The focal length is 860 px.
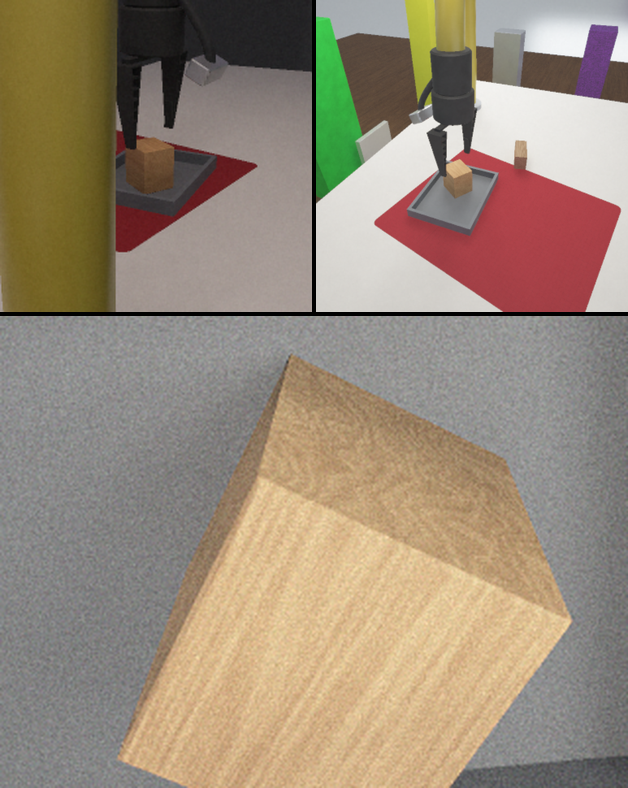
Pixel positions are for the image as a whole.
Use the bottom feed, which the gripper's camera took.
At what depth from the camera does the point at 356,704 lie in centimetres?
12.7

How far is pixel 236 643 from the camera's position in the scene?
4.82 inches

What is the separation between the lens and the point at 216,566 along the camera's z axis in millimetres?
117

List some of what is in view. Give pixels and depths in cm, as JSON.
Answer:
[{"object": "block", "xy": [348, 621], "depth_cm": 12.0}, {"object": "tray", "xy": [128, 411], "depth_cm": 17.3}]

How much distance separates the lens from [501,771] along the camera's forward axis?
210 mm

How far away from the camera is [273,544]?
0.377ft

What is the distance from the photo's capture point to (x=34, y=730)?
21.3cm

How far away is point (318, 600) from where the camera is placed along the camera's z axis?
0.389ft

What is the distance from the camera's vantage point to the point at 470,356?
16.4cm
